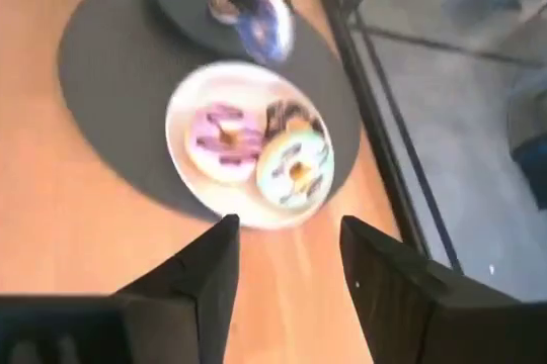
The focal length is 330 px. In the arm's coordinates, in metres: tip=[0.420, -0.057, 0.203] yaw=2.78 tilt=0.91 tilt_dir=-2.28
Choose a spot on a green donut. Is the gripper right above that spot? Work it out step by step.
Green donut: at (295, 166)
Going straight down, the gripper lands at: (178, 307)
Gap right in the picture ~ 0.089 m
Gap up in the picture ~ 0.131 m
Picture right, in the arm's axes = (cos(yaw), sin(yaw)) = (cos(2.78), sin(2.78)) = (-0.935, 0.354)
Picture up, in the arm's axes = (-sin(yaw), cos(yaw)) = (-0.354, -0.935)
Move = gap right * picture right + gap up * picture up = 0.089 * (-0.935, 0.354) + 0.131 * (-0.354, -0.935) = (-0.130, -0.091) m
New position = tip + move = (0.420, -0.057) + (-0.130, -0.091) = (0.290, -0.148) m
Length of the move = sqrt((-0.130)**2 + (-0.091)**2) = 0.159 m
Lined up (within 0.02 m)? 0.159 >= 0.02, so no
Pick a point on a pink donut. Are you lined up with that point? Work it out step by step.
Pink donut: at (222, 137)
Going straight down, the gripper lands at: (178, 307)
Gap right in the picture ~ 0.017 m
Gap up in the picture ~ 0.156 m
Picture right, in the arm's axes = (cos(yaw), sin(yaw)) = (cos(2.78), sin(2.78)) = (-0.935, 0.354)
Picture up, in the arm's axes = (-sin(yaw), cos(yaw)) = (-0.354, -0.935)
Move = gap right * picture right + gap up * picture up = 0.017 * (-0.935, 0.354) + 0.156 * (-0.354, -0.935) = (-0.071, -0.140) m
New position = tip + move = (0.420, -0.057) + (-0.071, -0.140) = (0.349, -0.197) m
Length of the move = sqrt((-0.071)**2 + (-0.140)**2) = 0.157 m
Lined up (within 0.02 m)? 0.157 >= 0.02, so no
